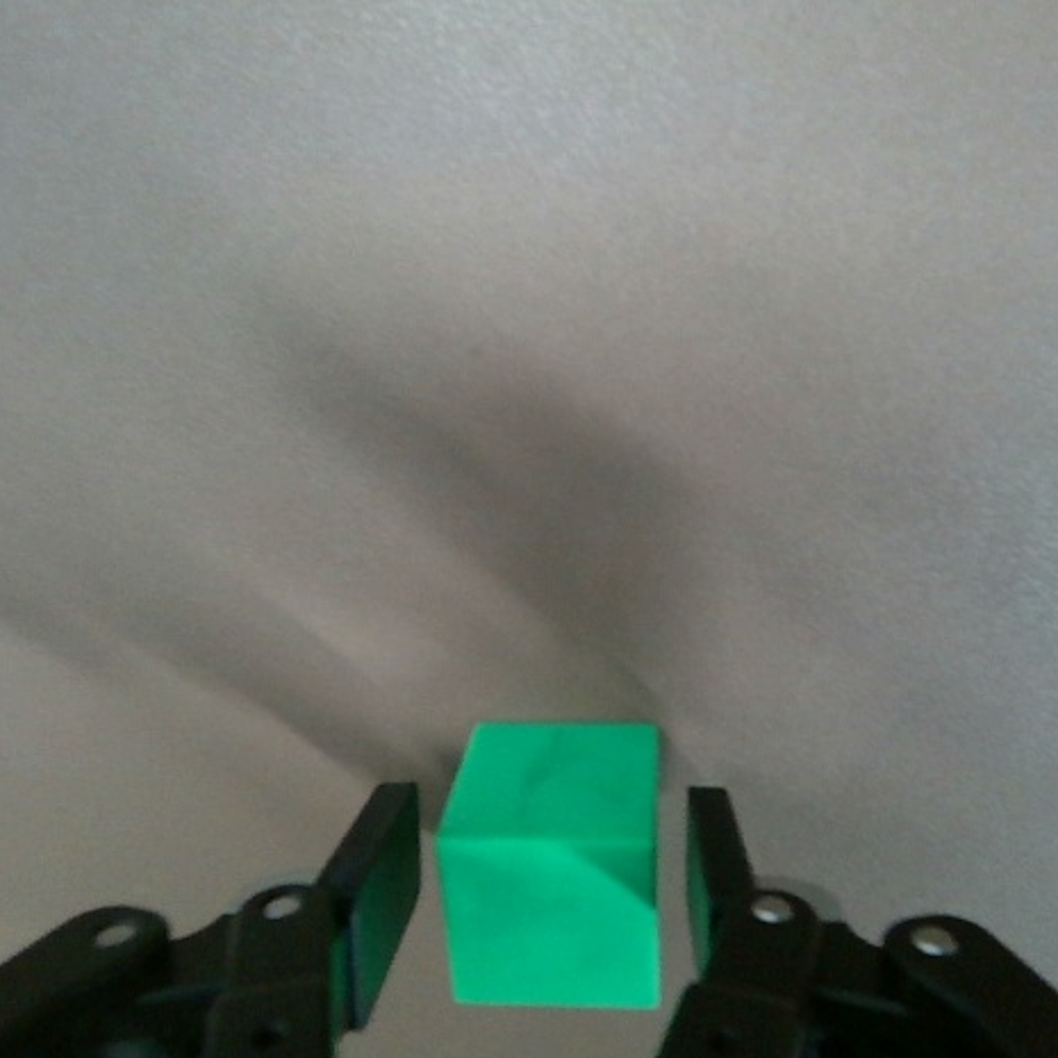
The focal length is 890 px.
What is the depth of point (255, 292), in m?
0.14
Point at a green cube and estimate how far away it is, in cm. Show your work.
Position in the image: (554, 865)
Edge pixels: (546, 724), (549, 1006)
Span in the image = √((549 − 546)² + (1006 − 724)²) = 282 px
Physical span ≈ 4.5 cm
Depth = focal length × physical span / span in the image = 890 × 4.5 / 282 = 14.2 cm
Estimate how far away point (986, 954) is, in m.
0.10
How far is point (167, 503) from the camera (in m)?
0.15
